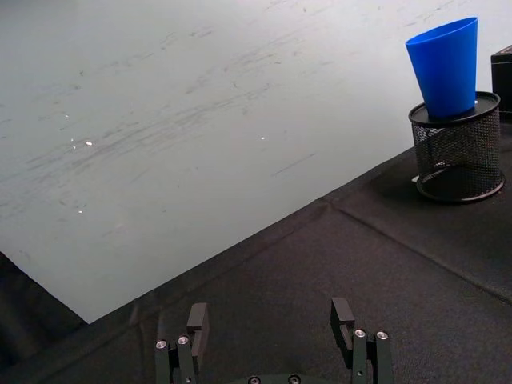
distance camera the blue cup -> 11.8 inches
